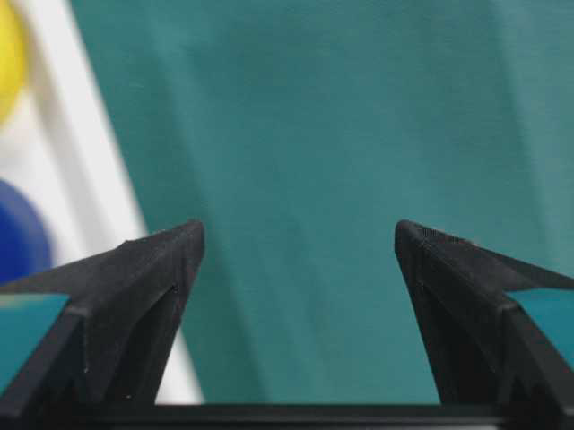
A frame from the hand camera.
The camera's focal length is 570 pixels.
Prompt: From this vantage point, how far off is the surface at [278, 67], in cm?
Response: ~20.9 centimetres

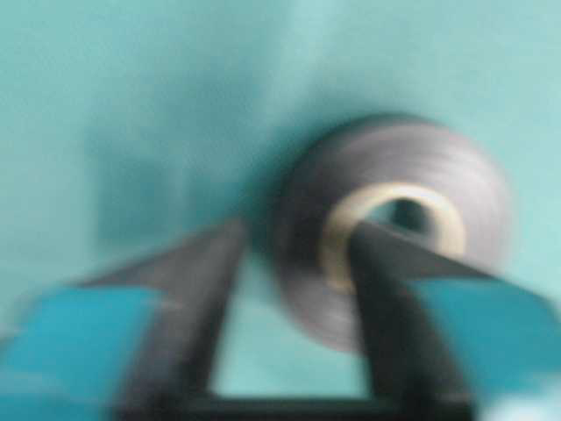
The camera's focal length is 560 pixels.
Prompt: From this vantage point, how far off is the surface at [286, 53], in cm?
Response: ~15.1 centimetres

